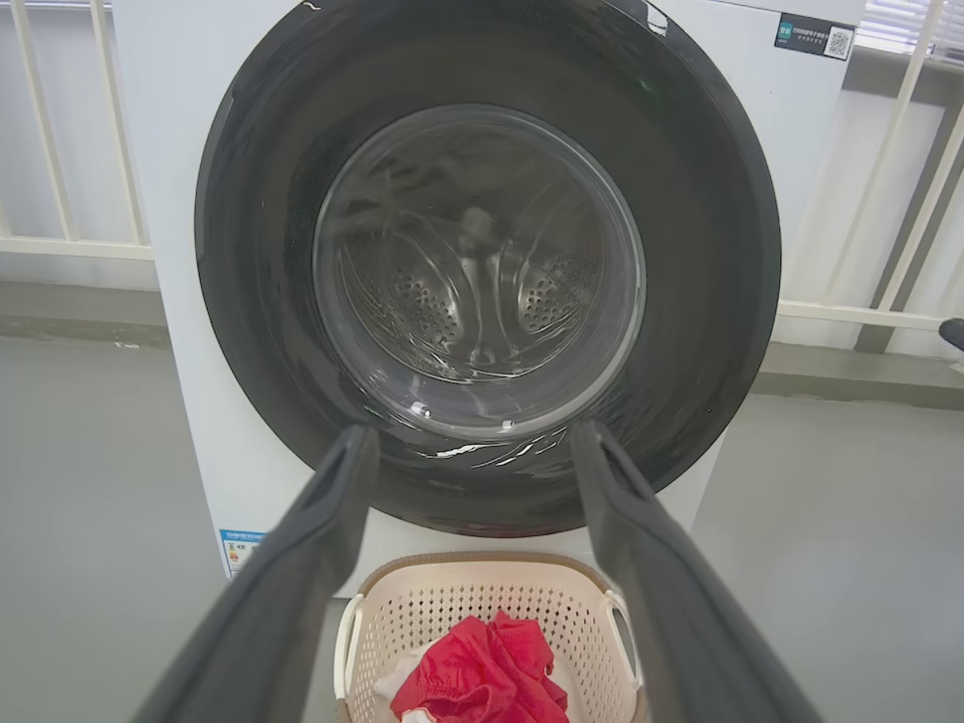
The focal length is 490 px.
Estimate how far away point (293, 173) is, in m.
0.394
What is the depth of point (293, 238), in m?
0.426
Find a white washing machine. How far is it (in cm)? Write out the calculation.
Pixel: (472, 187)
Endpoints: (163, 294), (776, 294)
Span in pixels = 776 - 163 = 613 px
Physical span ≈ 52.9 cm
Distance = focal length * physical span / span in pixels = 490 * 52.9 / 613 = 42.3 cm
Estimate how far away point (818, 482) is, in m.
0.983
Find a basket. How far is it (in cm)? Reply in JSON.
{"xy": [418, 595], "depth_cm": 57.2}
